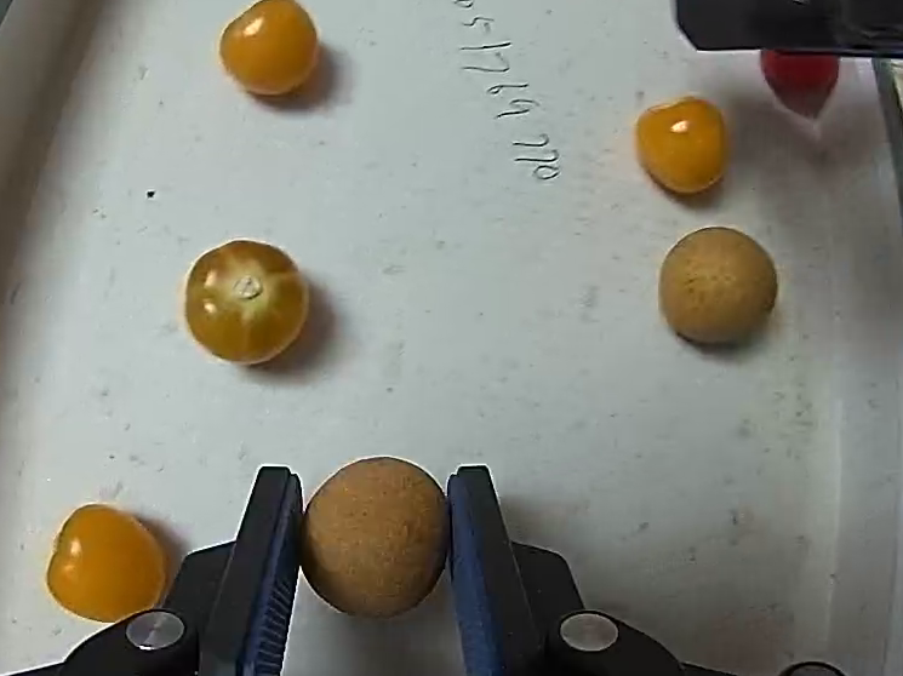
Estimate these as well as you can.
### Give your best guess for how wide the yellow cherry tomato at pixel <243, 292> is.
2.3 centimeters

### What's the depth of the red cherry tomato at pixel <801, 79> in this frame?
17.2 centimeters

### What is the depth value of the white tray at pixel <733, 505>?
14.7 centimeters

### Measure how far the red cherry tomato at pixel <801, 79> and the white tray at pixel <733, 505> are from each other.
11.3 centimeters

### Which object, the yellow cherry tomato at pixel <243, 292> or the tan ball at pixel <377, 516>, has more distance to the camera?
the yellow cherry tomato

